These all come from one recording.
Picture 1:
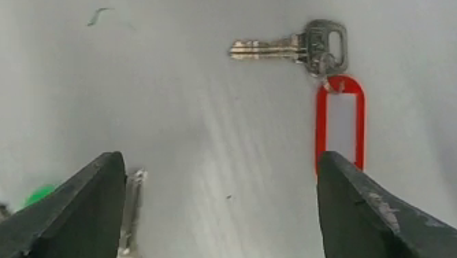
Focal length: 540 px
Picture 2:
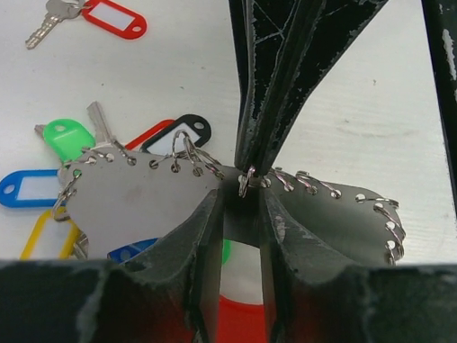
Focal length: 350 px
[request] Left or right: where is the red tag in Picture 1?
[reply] Right.
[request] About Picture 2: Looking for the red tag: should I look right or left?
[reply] Left.
